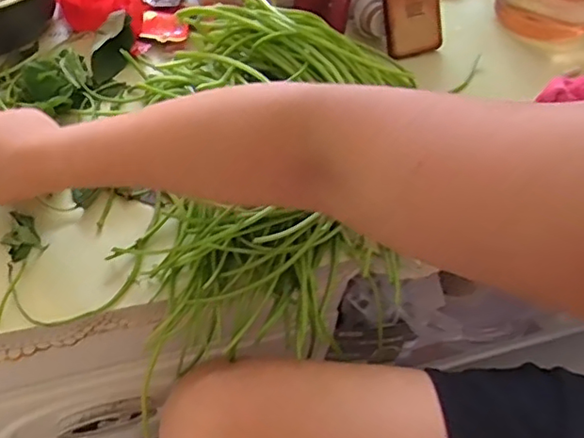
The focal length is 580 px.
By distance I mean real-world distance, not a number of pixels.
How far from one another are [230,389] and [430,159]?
0.229 m

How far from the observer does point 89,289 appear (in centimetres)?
45.5

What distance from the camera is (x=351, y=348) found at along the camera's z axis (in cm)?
74.9

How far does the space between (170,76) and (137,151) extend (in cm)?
19.3

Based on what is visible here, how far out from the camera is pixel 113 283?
45.6 centimetres

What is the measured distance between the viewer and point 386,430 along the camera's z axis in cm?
43.8

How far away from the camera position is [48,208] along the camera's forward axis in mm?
499

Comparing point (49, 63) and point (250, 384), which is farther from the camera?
point (49, 63)

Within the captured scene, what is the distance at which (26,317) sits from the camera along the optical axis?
43.6 cm

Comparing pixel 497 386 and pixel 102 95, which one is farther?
pixel 102 95

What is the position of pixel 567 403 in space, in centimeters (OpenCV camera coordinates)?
(21.8, 14.7, 51.4)

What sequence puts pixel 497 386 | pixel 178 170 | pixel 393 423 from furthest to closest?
pixel 497 386 > pixel 393 423 > pixel 178 170

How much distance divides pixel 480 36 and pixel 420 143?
543mm

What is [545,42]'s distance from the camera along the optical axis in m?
0.785

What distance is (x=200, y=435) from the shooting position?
0.416 m

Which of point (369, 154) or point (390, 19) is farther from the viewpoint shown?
point (390, 19)

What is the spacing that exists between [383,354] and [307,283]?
33.3 centimetres

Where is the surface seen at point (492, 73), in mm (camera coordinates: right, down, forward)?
(240, -178, 732)

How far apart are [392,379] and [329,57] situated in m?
0.285

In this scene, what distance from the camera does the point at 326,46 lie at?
538 millimetres

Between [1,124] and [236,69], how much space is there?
21.9 cm

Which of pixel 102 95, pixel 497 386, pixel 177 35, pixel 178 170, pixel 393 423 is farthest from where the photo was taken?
pixel 177 35

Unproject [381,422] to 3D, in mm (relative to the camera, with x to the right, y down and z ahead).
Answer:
(62, 145, 440)
